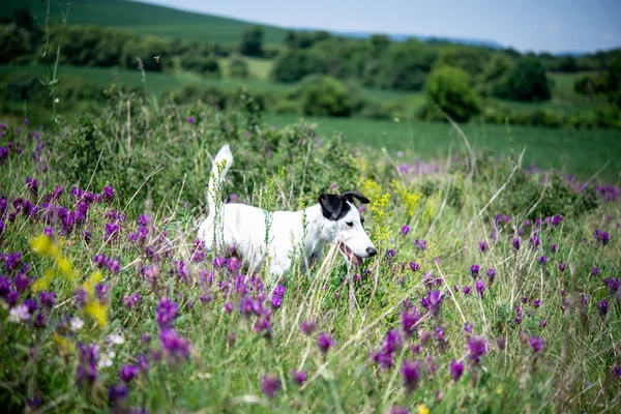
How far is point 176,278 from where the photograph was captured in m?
2.53

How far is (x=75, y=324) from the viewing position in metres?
1.88

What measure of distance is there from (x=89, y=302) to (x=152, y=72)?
5043cm

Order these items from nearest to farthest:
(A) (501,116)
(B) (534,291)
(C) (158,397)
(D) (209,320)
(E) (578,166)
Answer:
(C) (158,397) → (D) (209,320) → (B) (534,291) → (E) (578,166) → (A) (501,116)

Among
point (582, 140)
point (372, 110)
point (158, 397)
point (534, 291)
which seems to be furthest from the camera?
point (372, 110)

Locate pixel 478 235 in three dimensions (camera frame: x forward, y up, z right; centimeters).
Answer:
(486, -33, 195)

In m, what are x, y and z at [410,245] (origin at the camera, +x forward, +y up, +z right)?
(4.45, -0.41, 1.06)

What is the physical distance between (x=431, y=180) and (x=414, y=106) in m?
40.2

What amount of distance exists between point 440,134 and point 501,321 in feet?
74.4

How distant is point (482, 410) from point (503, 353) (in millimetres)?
794

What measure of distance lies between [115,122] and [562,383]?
5.78 meters

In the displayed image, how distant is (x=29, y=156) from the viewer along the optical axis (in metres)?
5.09

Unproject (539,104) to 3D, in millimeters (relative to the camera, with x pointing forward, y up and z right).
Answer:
(54500, 13346, 29711)

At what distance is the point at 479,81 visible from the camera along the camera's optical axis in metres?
63.1

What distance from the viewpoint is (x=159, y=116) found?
6.39m

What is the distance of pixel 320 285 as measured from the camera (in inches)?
112

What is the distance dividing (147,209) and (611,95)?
6198 cm

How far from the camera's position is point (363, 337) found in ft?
8.68

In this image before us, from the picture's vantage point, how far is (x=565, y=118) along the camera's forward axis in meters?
38.9

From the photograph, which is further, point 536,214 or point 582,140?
point 582,140

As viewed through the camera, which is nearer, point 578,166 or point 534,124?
point 578,166

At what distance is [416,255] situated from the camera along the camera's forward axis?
4168 mm
